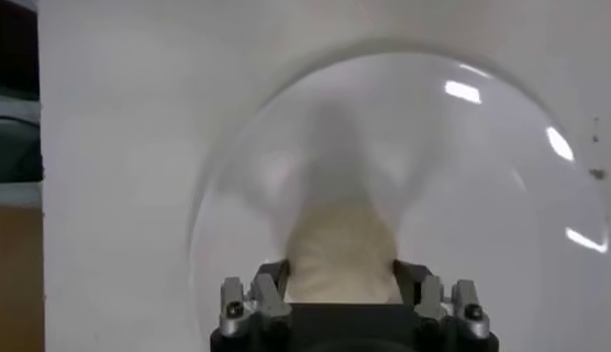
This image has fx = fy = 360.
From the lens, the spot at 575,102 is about 290 mm away.
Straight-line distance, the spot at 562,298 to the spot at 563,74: 183 mm.
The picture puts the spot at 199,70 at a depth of 282 mm.
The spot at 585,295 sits 264 mm from the camera.
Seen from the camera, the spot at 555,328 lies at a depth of 263 mm.
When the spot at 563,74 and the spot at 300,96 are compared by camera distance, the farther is the spot at 563,74.
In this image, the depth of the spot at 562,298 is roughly 264 mm.
